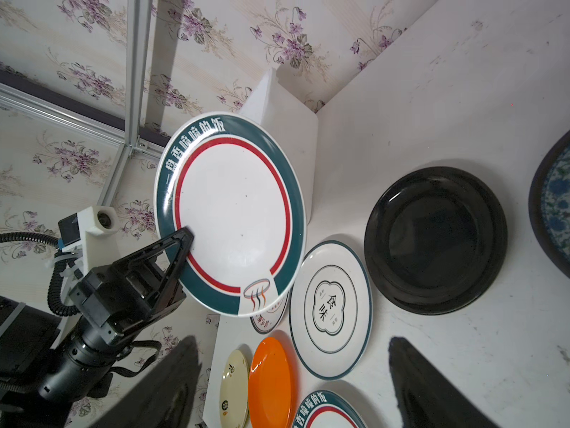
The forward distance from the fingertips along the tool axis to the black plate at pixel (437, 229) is 0.16 m.
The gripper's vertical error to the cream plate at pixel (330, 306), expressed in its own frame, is 0.19 m down.
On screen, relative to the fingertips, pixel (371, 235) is higher.
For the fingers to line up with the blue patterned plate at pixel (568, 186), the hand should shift 0.22 m to the right.
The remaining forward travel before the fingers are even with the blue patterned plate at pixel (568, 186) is 0.11 m.
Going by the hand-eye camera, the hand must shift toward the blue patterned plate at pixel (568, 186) up.
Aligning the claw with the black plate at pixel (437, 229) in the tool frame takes 0.16 m to the right and 0.05 m down.
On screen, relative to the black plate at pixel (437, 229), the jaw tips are lower.
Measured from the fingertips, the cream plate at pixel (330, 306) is 0.29 m away.
